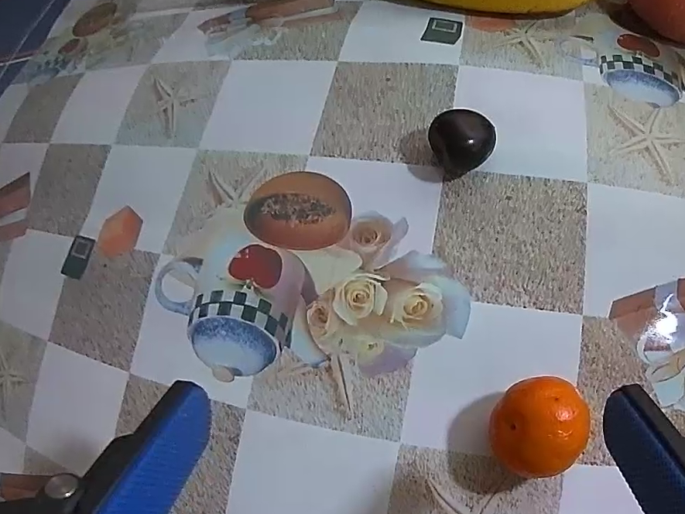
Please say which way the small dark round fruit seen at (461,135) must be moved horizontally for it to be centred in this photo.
left
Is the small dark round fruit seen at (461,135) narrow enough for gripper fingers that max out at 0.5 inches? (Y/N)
N
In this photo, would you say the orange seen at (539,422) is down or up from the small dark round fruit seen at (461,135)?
down
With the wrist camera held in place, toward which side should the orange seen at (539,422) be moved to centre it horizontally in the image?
left
